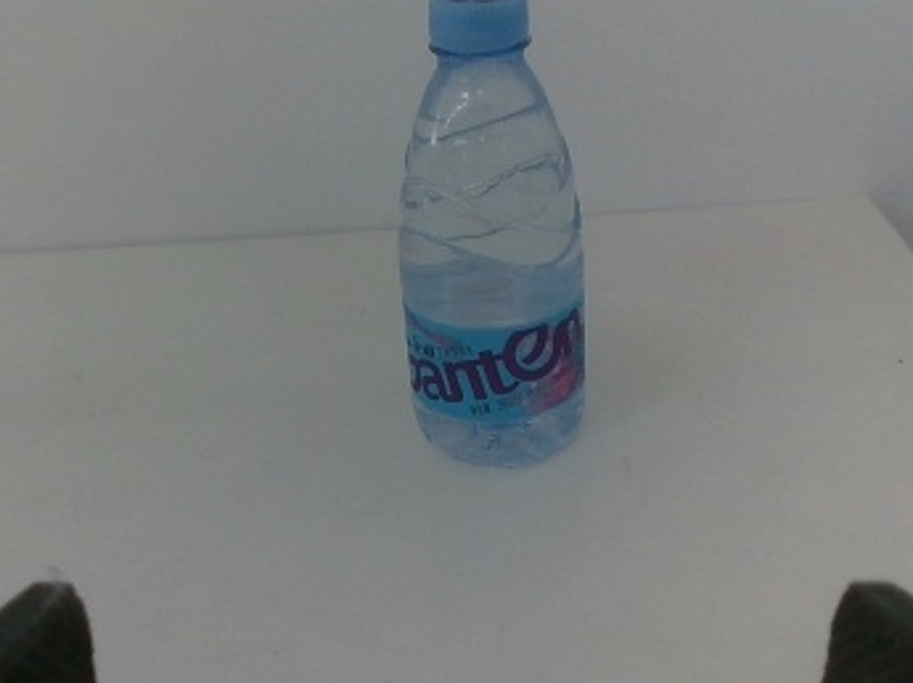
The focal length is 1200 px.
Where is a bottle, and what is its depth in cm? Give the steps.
Location: (490, 221)
Edge pixels: (401, 230), (578, 221)
Size in pixels = √((578 - 401)² + (230 - 221)²) = 177 px
Actual size ≈ 6.0 cm
Distance = focal length · actual size / size in pixels = 1200 · 6.0 / 177 = 40.7 cm
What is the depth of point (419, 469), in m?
0.44
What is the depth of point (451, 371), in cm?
41.5
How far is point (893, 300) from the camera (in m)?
0.53
